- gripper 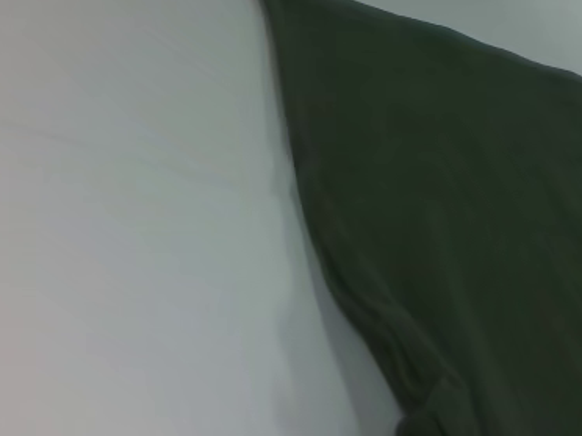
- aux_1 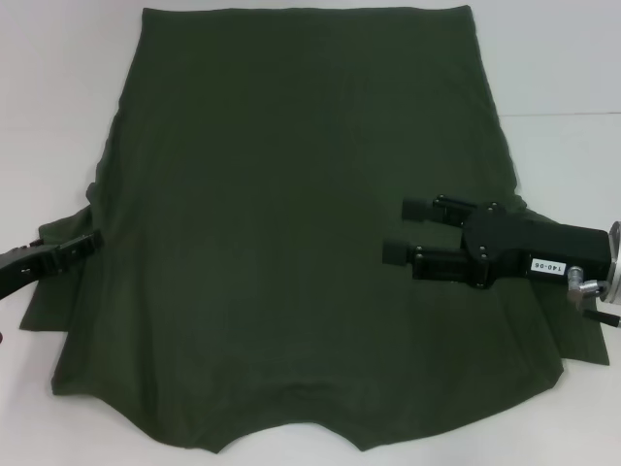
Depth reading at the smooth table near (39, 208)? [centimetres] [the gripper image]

Looks like 31 centimeters.

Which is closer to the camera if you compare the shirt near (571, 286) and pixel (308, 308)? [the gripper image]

Pretty sure it's pixel (308, 308).

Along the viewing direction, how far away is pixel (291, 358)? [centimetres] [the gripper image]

I'd say 29 centimeters.

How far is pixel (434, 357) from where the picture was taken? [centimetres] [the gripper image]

31 centimeters or so.

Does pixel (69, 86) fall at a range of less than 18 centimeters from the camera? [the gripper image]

No

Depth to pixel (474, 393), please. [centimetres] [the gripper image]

Around 31 centimeters.

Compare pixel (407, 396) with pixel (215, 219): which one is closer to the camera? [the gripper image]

pixel (407, 396)

